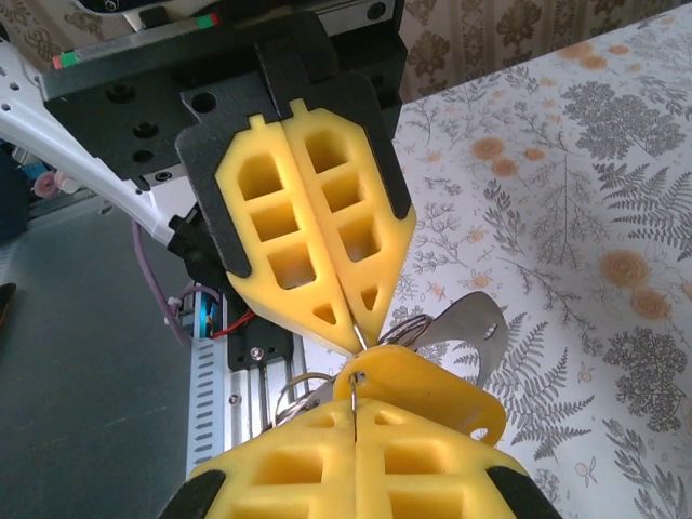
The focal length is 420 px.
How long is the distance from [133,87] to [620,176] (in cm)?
49.5

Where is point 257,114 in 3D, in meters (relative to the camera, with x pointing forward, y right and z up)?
(0.104, -0.022, 0.036)

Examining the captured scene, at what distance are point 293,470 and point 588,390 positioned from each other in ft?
1.153

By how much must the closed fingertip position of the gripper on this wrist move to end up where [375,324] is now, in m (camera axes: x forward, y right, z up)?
(0.016, 0.006, 0.019)

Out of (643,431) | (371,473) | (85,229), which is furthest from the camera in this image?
(85,229)

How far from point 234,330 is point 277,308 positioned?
1.257 ft

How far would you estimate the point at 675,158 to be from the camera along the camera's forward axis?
17.58 inches

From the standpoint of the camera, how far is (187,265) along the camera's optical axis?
389 millimetres

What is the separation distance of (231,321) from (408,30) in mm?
482

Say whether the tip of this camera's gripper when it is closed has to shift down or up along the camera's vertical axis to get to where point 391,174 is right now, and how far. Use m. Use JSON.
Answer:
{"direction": "up", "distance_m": 0.057}

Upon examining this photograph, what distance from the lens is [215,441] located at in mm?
409

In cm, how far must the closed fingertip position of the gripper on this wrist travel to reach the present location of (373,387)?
0.8

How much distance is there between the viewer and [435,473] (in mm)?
71

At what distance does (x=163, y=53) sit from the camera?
102 millimetres

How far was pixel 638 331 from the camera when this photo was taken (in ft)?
1.183

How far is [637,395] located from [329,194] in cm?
34.9

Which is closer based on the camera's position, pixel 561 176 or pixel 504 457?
pixel 504 457

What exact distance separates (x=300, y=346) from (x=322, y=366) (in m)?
0.036

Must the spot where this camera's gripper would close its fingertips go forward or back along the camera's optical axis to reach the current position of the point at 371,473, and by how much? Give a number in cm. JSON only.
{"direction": "back", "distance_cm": 3.2}

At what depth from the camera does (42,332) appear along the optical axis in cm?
56.0

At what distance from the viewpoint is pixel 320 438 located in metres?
0.072

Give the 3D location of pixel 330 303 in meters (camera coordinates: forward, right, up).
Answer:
(0.106, -0.005, -0.011)

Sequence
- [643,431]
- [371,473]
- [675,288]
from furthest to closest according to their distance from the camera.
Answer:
[675,288] → [643,431] → [371,473]

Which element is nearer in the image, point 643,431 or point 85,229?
point 643,431

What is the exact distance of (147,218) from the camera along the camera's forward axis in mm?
363

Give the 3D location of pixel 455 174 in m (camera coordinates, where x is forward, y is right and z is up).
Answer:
(0.519, 0.131, 0.104)

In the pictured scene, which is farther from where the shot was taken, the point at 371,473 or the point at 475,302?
the point at 475,302
